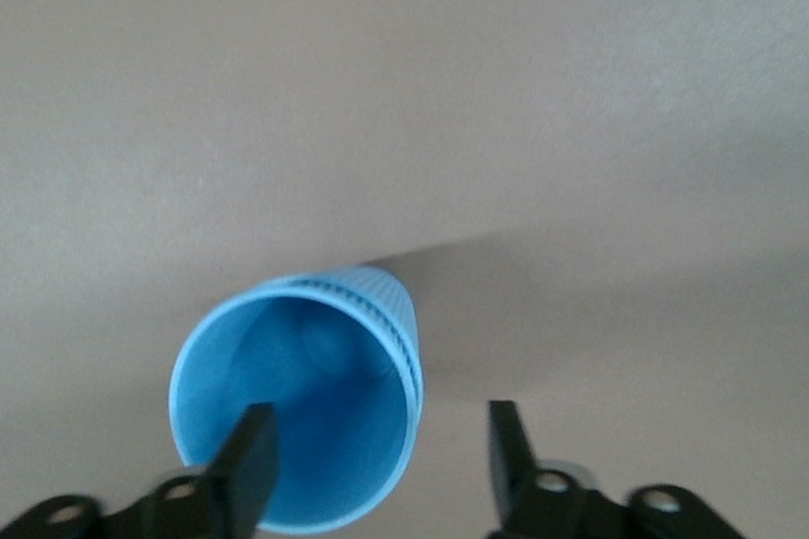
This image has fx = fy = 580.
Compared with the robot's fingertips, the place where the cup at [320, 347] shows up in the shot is higher.
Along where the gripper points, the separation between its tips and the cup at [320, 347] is 12.4 cm.
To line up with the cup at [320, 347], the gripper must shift left.
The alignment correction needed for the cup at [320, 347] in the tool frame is 3.7 cm left and 2.0 cm down.
